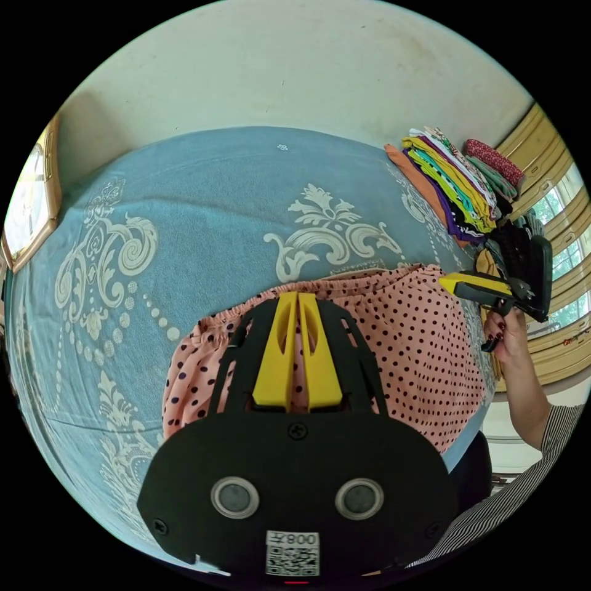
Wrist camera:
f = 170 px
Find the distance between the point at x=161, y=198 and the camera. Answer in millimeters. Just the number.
207
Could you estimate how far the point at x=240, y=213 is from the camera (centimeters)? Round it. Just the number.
24
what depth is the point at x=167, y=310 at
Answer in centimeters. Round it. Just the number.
18
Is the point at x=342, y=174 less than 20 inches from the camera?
yes
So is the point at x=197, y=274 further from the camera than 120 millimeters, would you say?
yes
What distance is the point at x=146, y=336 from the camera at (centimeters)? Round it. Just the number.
16
